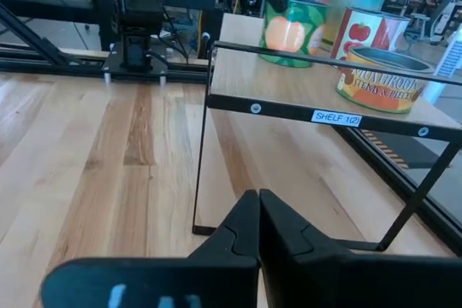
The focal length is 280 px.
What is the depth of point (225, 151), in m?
0.404
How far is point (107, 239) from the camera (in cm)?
25.6
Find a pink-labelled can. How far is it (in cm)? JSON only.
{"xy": [372, 28], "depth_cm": 26.8}
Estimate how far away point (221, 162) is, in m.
0.382
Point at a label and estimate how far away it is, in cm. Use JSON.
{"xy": [322, 116], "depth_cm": 20.4}
